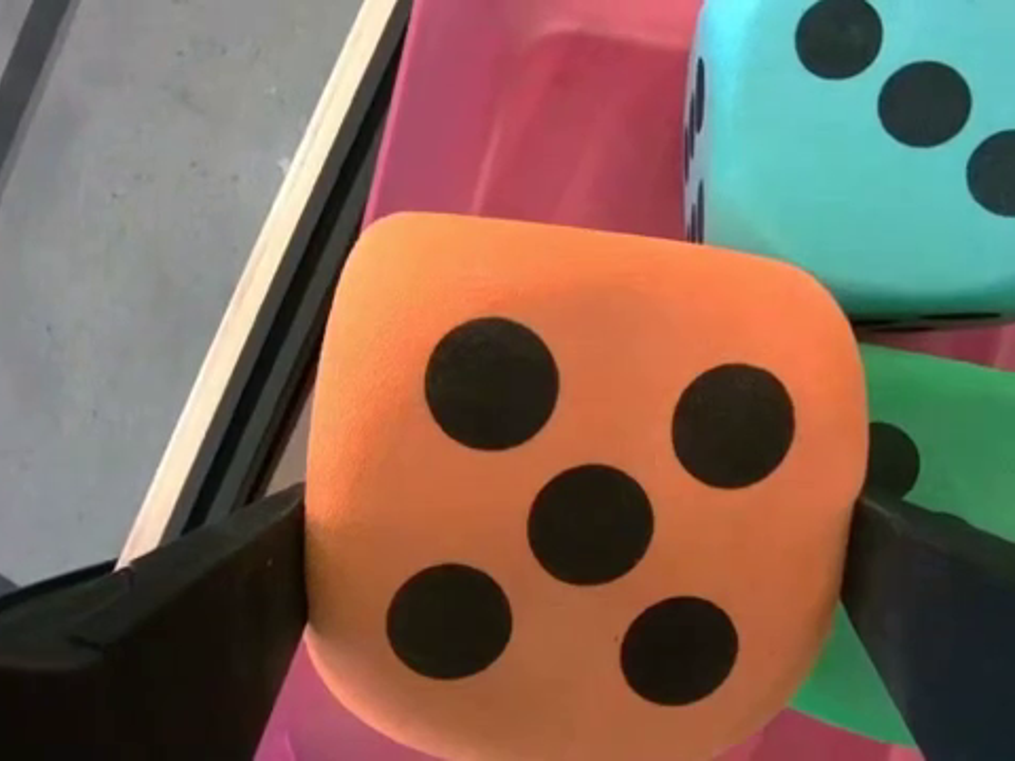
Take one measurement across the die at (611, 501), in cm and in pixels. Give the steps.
Real size ≈ 7.7 cm
Opposite edges: (306, 474), (845, 522)
Size in pixels = √((845 − 306)² + (522 − 474)²) = 541 px
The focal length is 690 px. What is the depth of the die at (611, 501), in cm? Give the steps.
Distance = focal length × real size ÷ size in pixels = 690 × 7.7 ÷ 541 = 9.8 cm
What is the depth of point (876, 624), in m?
0.093
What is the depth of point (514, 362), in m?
0.093
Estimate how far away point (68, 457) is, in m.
1.186
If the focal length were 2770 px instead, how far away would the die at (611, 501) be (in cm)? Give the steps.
Distance = focal length × real size ÷ size in pixels = 2770 × 7.7 ÷ 541 = 39.4 cm
